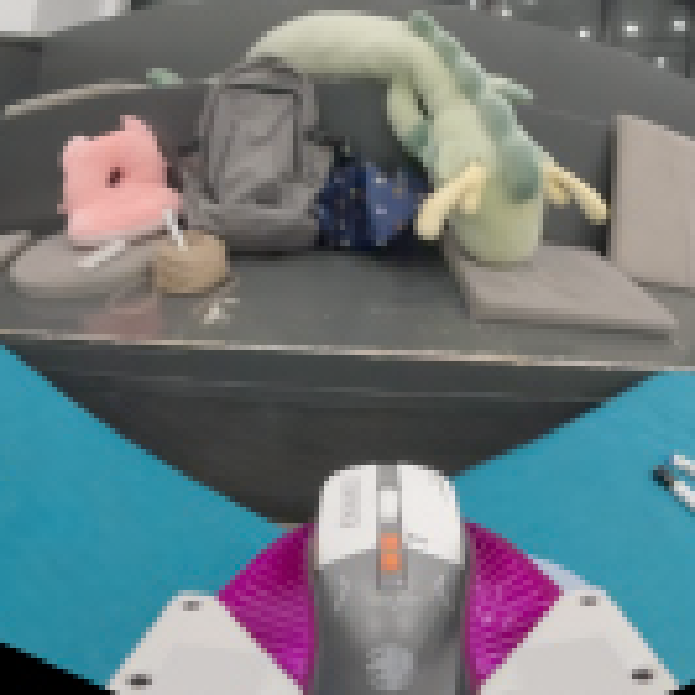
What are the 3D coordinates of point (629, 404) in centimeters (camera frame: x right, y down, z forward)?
(38.7, 7.9, 54.3)

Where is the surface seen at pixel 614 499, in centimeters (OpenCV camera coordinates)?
(26.7, 15.5, 38.9)

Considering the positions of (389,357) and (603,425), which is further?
(389,357)

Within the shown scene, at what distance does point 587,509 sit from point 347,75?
104.3cm

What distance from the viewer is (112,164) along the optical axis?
941mm

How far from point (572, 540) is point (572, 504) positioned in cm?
4.9

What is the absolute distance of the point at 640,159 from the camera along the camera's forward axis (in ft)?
3.14

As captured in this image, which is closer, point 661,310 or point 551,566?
point 551,566

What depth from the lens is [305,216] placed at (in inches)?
36.64

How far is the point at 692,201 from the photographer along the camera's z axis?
3.208 feet

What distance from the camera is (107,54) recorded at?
4.310 feet

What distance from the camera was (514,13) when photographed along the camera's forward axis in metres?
1.89

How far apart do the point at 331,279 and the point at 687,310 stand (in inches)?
34.01

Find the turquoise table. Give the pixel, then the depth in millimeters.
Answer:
[122, 441], 445 millimeters

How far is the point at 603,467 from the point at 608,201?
94.1 centimetres

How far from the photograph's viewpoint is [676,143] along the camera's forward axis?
0.93 meters

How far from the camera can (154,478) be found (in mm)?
403

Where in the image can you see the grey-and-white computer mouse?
(389,598)

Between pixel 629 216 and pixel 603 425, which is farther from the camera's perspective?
pixel 629 216
